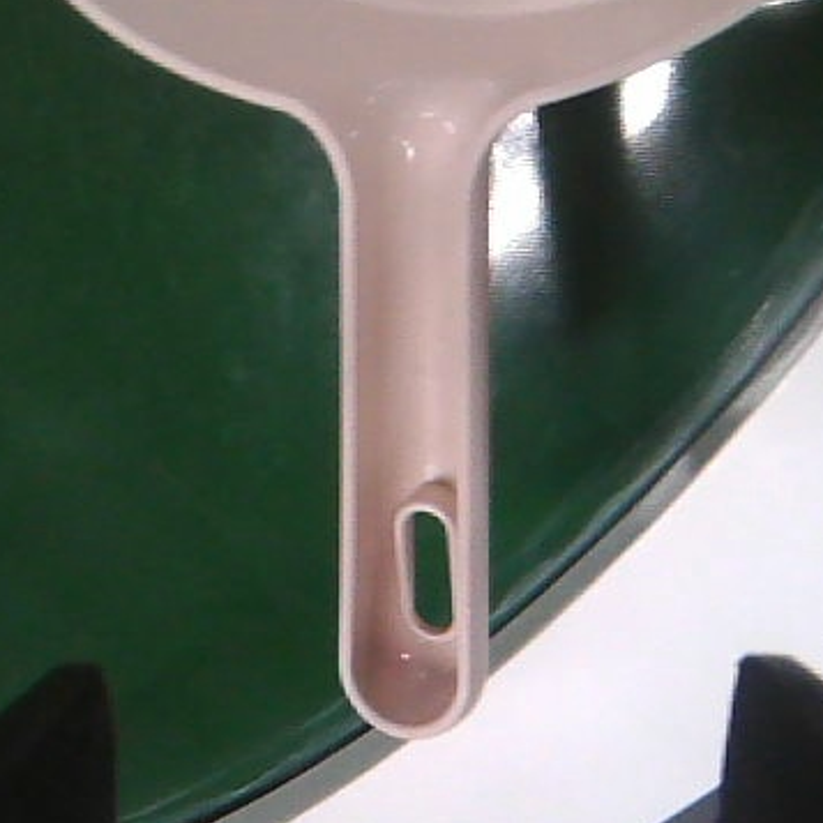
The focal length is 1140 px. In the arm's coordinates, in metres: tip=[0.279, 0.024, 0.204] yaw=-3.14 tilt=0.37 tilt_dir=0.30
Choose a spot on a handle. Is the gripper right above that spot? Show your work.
Handle: pixel (413, 162)
Going straight down, the gripper lands at: (679, 244)
Error right in the picture ≈ -0.049 m
Error up in the picture ≈ 0.027 m
Picture right, in the arm's axes = (cos(yaw), sin(yaw)) = (cos(-3.14), sin(-3.14)) = (-1.000, -0.002)
Picture up, in the arm's axes = (-sin(yaw), cos(yaw)) = (0.002, -1.000)
Move = error right × picture right + error up × picture up = -0.049 × (-1.000, -0.002) + 0.027 × (0.002, -1.000) = (0.049, -0.027) m
Target = tip + move = (0.279, 0.024) + (0.049, -0.027) = (0.328, -0.003) m
Length of the move = √(0.049² + (-0.027)²) = 0.056 m
Lined up (within 0.02 m)? 0.056 ≥ 0.02, so no
